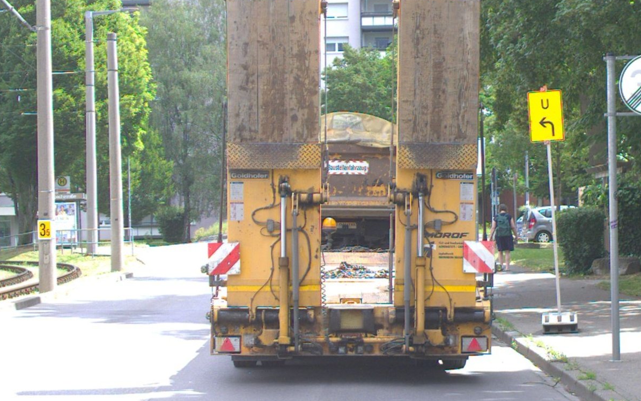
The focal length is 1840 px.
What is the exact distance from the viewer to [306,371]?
1832cm

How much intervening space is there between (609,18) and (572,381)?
7.76 metres

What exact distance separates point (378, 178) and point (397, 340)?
11035 mm

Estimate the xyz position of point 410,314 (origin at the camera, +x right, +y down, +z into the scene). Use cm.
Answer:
(78, 99, 1606)

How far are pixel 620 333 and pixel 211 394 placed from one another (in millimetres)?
7759

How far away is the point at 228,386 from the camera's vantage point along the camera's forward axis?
54.0 feet

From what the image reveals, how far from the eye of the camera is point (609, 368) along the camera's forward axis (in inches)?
682

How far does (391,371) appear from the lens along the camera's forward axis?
18.2 meters

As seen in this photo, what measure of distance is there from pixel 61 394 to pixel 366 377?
3120 mm

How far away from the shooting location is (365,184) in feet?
88.7

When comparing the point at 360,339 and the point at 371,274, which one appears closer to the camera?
the point at 360,339

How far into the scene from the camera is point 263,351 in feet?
52.9

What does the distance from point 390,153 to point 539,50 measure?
8.67ft

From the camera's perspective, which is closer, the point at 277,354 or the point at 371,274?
the point at 277,354

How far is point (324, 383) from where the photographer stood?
16867 mm

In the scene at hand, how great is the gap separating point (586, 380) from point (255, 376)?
3.24 metres

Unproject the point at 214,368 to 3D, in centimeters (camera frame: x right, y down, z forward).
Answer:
(-106, 167, 1840)

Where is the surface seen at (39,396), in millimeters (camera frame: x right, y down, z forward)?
(-2418, 1672, 15848)

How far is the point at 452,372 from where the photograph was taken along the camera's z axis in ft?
59.0

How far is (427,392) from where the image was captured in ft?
52.6
